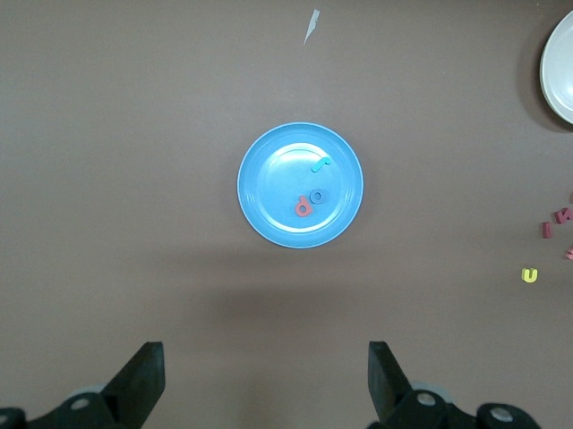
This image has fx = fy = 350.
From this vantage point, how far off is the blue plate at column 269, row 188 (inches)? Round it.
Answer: Depth: 22 inches.
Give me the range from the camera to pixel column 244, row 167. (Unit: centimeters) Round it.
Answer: Maybe 54 centimeters.
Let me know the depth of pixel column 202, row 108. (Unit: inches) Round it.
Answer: Looks like 21 inches.
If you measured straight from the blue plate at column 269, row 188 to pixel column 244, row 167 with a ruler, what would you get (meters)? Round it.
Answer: Roughly 0.05 meters in a straight line.
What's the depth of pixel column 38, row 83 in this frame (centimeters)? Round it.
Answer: About 53 centimeters.
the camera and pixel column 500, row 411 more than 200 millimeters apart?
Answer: No
